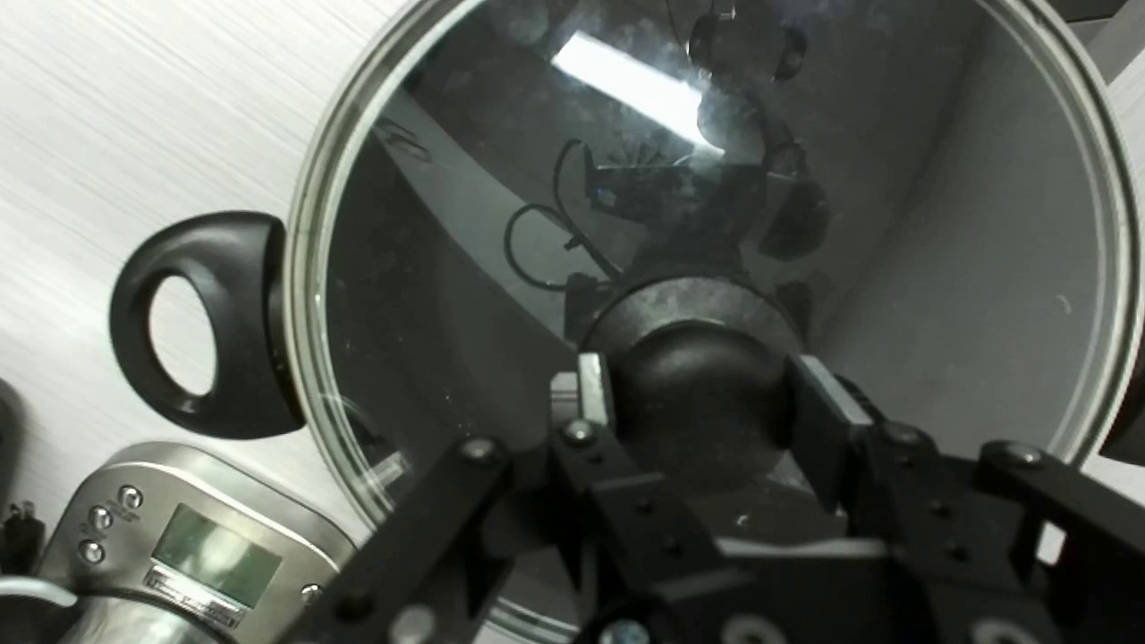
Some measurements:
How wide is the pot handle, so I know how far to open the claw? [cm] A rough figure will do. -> around 6 cm
